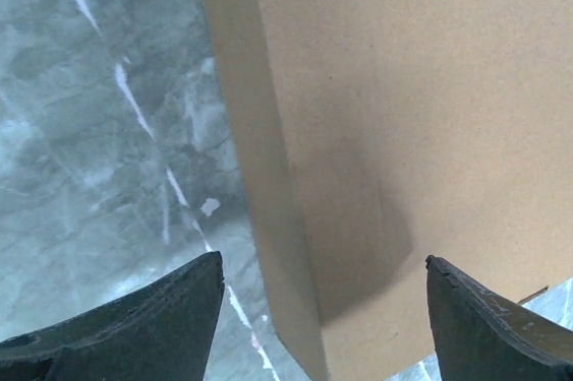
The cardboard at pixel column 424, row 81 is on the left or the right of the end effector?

Right

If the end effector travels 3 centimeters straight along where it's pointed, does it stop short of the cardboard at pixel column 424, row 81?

Yes

